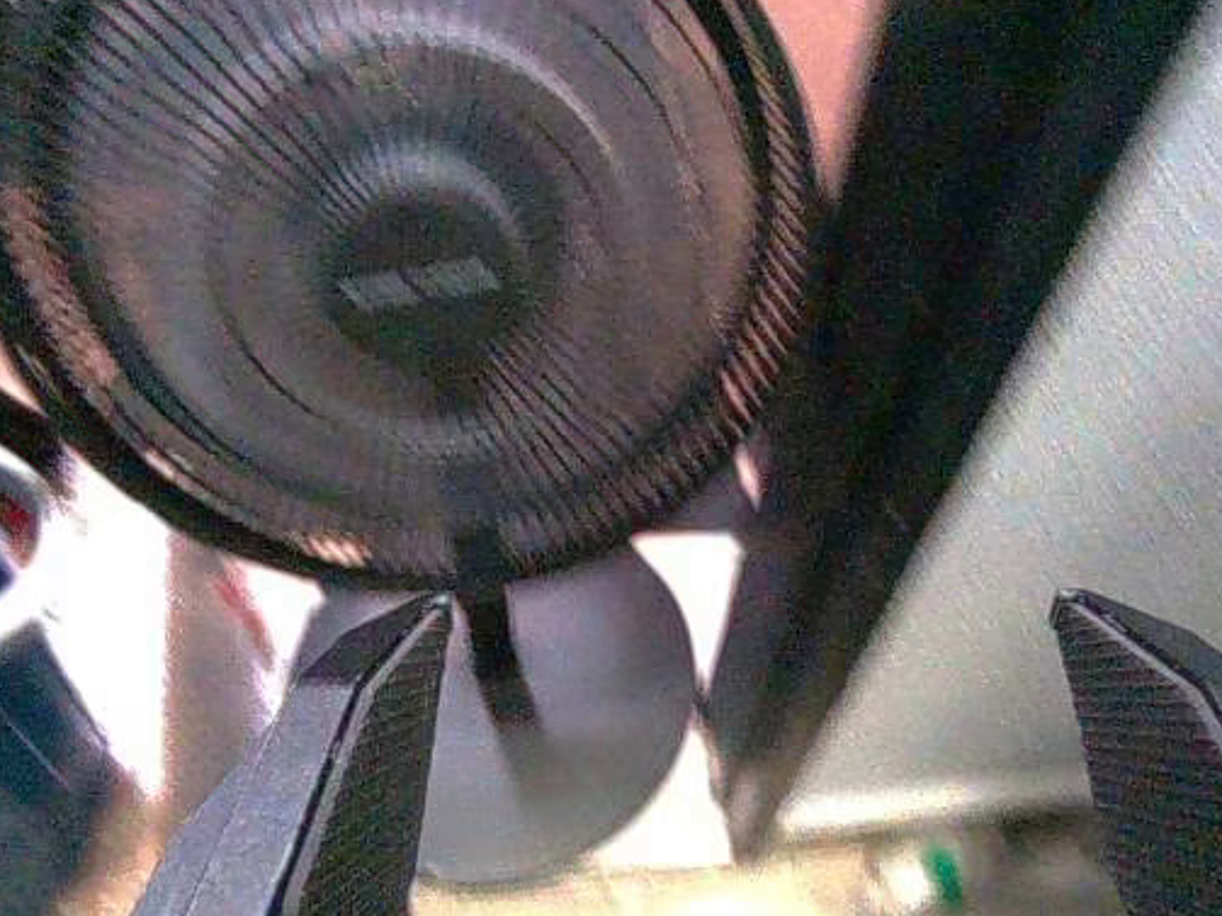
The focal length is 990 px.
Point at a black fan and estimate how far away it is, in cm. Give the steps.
Position in the image: (394, 239)
Edges: (47, 404), (761, 404)
Size in pixels = 761 - 47 = 714 px
Real size ≈ 30.8 cm
Depth = focal length · real size / size in pixels = 990 · 30.8 / 714 = 42.7 cm
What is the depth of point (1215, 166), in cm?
27.5
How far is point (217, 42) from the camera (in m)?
0.353
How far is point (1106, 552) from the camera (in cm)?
43.2
